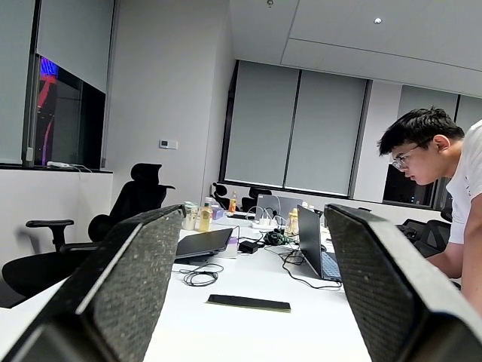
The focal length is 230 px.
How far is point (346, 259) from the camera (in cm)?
8.0
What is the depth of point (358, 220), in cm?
7.2
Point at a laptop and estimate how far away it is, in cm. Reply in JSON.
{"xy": [317, 252], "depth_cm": 83.7}
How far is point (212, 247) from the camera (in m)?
0.815
